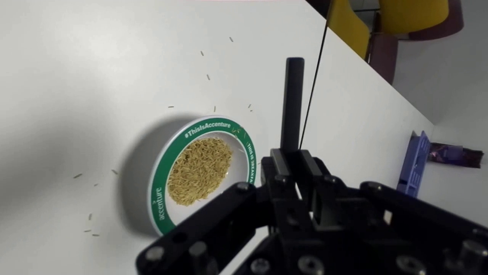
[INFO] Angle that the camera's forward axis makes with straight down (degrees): 47 degrees
